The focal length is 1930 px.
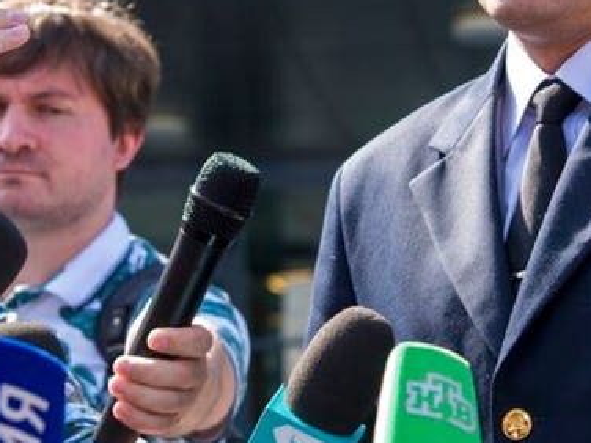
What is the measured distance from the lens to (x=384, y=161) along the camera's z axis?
2.94 meters

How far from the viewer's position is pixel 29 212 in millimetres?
3795

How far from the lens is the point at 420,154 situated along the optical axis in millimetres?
2873

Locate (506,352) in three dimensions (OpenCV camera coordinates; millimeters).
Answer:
(273, 170, 2492)

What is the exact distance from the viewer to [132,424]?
2562mm

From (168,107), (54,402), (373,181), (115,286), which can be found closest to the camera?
(54,402)

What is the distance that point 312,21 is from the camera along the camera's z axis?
11063 millimetres

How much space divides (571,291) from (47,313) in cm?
144

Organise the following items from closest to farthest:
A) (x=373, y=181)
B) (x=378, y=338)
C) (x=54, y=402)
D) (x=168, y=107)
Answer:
(x=54, y=402) → (x=378, y=338) → (x=373, y=181) → (x=168, y=107)

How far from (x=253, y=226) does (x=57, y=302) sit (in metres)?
7.63

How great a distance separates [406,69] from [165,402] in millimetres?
9694

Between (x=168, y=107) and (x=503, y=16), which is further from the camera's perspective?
(x=168, y=107)

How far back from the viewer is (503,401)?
2493mm

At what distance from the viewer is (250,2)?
35.5ft

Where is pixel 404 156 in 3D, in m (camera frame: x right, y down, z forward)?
(0.16, -0.10, 2.89)

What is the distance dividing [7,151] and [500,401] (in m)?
1.63

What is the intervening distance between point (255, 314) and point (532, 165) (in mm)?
8369

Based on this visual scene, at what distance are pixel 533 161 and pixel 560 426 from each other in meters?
0.40

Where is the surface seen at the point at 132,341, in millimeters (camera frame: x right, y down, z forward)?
(-211, 157, 2571)

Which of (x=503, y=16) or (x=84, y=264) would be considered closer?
(x=503, y=16)

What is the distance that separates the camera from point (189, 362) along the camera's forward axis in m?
2.54

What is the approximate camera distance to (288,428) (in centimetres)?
225

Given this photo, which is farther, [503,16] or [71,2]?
[71,2]
